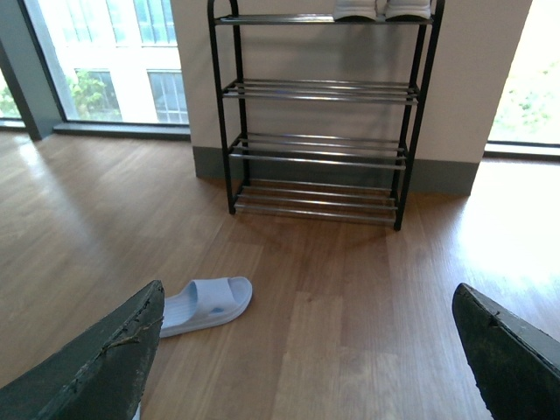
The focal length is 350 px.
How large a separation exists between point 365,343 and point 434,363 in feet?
0.424

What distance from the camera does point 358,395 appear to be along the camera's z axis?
1.967 ft

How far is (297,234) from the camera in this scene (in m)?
0.989

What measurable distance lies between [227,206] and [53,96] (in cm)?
117.7

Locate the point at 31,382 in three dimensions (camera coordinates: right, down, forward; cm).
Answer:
(-4.4, 3.0, 6.2)

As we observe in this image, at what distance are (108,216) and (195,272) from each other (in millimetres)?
406

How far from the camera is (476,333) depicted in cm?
8.8

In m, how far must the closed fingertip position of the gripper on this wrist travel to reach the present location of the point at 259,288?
0.729

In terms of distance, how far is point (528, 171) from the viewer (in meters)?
1.338

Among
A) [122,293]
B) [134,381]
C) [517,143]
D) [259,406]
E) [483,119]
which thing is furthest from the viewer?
[517,143]

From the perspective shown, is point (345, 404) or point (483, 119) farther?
point (483, 119)

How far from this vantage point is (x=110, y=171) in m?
1.338

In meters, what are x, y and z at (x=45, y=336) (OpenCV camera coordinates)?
(-0.479, 0.251, 0.707)

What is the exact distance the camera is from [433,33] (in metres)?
0.717

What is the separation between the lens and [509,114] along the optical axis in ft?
4.441

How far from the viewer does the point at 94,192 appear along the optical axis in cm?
119.7

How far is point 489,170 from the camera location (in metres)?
1.338

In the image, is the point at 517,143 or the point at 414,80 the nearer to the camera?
the point at 414,80

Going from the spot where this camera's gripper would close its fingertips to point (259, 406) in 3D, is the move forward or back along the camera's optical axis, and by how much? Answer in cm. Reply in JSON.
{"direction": "forward", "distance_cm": 48.6}

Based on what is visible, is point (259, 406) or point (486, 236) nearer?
point (259, 406)

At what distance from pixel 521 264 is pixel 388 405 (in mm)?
550

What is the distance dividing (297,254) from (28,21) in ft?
5.102

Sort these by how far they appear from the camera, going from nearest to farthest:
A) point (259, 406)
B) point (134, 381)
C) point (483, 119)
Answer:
point (134, 381)
point (259, 406)
point (483, 119)

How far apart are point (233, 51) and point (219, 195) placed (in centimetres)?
45.1

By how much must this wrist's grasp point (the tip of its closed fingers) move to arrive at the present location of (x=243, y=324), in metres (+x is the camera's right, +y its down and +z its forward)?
(-0.084, 0.207, 0.627)

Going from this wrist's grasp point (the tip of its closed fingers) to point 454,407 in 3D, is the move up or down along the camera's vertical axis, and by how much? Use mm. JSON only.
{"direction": "down", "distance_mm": 302}

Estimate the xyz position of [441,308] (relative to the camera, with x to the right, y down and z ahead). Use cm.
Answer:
(35.1, 20.6, 75.4)
